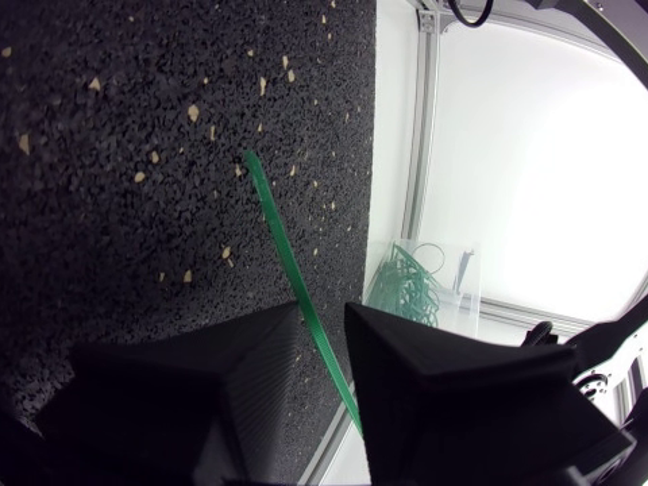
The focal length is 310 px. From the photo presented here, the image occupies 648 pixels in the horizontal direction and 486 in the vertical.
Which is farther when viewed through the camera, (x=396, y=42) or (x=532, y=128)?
(x=532, y=128)

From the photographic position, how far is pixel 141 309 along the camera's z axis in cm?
8.4

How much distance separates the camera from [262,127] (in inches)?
4.76

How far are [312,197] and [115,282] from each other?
0.129m

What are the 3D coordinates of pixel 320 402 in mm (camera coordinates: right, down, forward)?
(-4, 198, 342)

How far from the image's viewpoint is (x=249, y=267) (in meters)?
0.139

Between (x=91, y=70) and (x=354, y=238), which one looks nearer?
(x=91, y=70)

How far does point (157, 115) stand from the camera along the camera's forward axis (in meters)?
0.073

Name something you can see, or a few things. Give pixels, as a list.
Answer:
- tie [285, 243]

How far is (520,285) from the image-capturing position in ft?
2.283

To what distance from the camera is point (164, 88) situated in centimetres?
7.1

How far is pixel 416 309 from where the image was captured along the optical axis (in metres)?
0.435

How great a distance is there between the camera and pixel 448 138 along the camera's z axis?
1.972 ft

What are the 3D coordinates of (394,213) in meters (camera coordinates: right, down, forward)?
(0.137, -0.055, 0.580)

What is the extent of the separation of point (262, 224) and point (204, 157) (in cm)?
5.1

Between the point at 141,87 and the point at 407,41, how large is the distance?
0.465 m

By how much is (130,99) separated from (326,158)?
0.448 ft

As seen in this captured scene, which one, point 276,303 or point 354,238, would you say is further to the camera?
point 354,238
